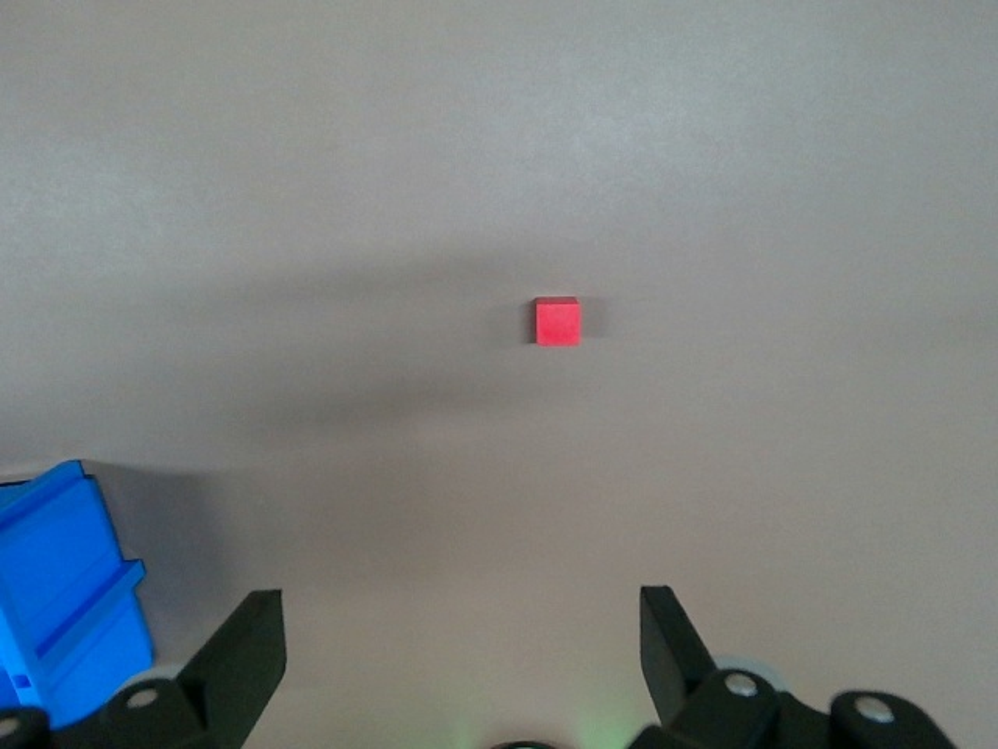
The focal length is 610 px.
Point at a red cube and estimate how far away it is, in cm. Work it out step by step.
Pixel: (557, 320)
Edge pixels: (557, 298), (557, 345)
Size in pixels = 345 − 298 = 47 px
Real size ≈ 3.9 cm
Depth = focal length × real size / size in pixels = 610 × 3.9 / 47 = 50.6 cm
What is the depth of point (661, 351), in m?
0.540
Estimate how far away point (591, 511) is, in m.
0.588
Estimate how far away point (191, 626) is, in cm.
63.8
